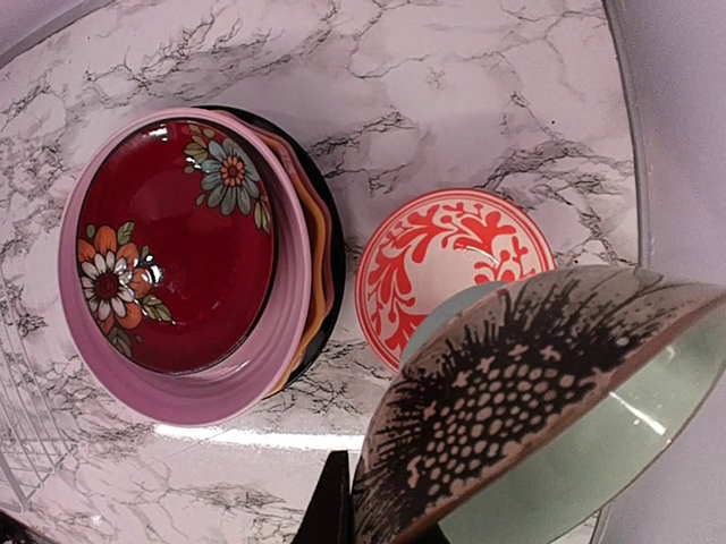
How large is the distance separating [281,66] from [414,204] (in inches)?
6.11

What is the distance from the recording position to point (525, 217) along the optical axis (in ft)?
0.640

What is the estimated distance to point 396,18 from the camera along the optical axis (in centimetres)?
24.4

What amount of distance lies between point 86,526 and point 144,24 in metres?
0.617

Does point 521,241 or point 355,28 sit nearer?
point 521,241

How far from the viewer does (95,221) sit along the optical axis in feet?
0.761

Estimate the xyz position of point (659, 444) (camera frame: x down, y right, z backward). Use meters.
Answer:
(0.059, 0.103, -0.094)

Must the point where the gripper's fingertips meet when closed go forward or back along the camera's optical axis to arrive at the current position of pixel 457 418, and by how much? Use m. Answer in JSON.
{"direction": "back", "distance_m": 0.039}

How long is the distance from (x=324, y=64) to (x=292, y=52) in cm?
2.8

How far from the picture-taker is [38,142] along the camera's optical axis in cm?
30.2

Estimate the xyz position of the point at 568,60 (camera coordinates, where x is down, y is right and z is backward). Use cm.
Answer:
(-15.4, 15.9, -23.0)

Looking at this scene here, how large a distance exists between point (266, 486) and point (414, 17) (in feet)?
1.330

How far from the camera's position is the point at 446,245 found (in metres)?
0.246

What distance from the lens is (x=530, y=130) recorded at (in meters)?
0.243

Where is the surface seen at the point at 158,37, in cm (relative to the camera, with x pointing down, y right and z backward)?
(-20.1, -17.0, -27.0)

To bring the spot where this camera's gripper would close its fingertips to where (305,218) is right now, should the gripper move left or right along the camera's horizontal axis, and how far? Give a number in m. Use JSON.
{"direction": "left", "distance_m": 0.028}

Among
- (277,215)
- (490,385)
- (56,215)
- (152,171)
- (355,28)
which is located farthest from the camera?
(56,215)

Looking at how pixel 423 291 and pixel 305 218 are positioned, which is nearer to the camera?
pixel 305 218

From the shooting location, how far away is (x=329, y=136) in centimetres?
26.3

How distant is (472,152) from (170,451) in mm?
370

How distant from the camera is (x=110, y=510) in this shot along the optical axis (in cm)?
35.4

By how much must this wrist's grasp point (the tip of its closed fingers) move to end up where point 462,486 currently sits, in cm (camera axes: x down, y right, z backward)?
(-2.2, 1.2, 4.8)

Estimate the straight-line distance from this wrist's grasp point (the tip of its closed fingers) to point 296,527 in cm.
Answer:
29.8

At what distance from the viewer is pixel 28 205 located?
0.313 metres

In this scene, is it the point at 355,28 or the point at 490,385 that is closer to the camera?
the point at 490,385

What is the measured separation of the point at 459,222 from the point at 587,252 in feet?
0.342

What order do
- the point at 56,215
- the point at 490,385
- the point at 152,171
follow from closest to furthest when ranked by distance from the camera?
the point at 490,385, the point at 152,171, the point at 56,215
